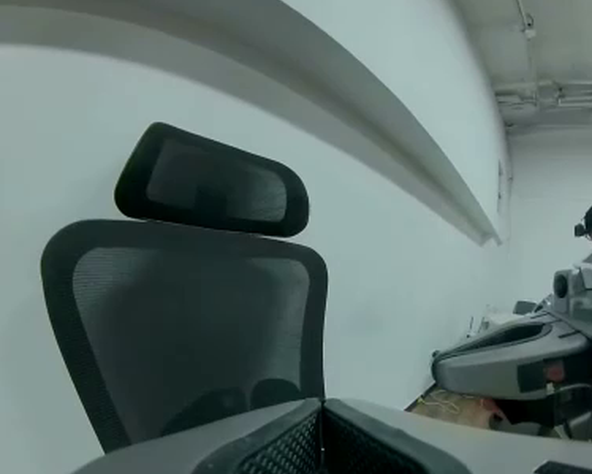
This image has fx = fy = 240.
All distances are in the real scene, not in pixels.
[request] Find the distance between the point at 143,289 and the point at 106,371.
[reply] ~12.2 centimeters.
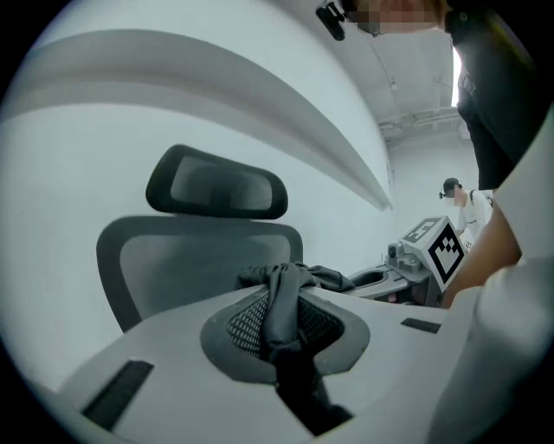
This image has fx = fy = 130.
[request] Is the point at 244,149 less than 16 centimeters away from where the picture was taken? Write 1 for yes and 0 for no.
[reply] 0
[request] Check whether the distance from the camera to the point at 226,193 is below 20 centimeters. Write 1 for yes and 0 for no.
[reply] 0
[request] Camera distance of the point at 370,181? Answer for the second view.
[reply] ~107.0 centimeters.
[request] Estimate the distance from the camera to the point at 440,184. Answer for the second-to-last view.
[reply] ~115.3 centimeters.
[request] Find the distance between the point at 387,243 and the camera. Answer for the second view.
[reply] ~210.8 centimeters.
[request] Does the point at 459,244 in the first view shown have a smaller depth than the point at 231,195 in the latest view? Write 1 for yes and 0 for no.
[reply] 0
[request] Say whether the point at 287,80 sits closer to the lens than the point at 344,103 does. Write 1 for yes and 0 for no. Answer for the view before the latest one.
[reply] 1
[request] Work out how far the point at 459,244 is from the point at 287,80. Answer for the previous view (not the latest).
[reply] ~151.8 centimeters.
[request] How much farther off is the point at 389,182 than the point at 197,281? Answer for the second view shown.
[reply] ~163.3 centimeters.
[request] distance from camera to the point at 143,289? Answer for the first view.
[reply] ~30.3 centimeters.
